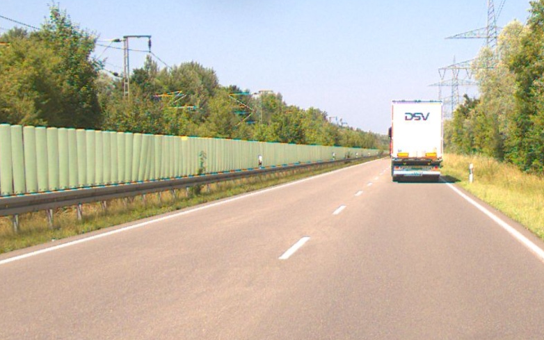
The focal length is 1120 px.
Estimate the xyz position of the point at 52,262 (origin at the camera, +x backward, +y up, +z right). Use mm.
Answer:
(-16283, -1224, -3025)

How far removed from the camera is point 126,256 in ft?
56.0

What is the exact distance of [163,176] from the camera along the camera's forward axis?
33161 mm

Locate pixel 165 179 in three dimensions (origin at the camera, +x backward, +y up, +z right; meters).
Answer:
(-32.05, -0.26, -2.92)

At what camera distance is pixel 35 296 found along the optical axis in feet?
40.7

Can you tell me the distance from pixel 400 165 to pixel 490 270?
41029 mm

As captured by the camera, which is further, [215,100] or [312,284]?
[215,100]

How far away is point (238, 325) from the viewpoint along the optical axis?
10057 millimetres

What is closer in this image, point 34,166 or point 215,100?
point 34,166

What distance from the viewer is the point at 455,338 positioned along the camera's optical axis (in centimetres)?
896

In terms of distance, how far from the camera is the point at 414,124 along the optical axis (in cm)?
5477

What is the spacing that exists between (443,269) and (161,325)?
5332 millimetres

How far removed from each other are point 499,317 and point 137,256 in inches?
304

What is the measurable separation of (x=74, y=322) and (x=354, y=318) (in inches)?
98.8

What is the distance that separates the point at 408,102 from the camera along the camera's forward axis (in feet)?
179

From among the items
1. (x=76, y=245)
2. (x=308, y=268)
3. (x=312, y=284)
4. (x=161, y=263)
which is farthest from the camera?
(x=76, y=245)

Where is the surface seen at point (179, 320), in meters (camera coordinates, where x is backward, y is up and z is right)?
(-10.35, -1.29, -0.82)

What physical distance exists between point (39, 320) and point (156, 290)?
7.03ft

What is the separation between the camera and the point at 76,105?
34.3 m

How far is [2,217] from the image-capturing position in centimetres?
1950

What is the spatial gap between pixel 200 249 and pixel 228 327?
26.2ft

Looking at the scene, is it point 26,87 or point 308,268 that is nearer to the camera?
point 308,268

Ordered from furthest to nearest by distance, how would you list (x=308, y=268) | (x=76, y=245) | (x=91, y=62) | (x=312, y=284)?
(x=91, y=62) → (x=76, y=245) → (x=308, y=268) → (x=312, y=284)
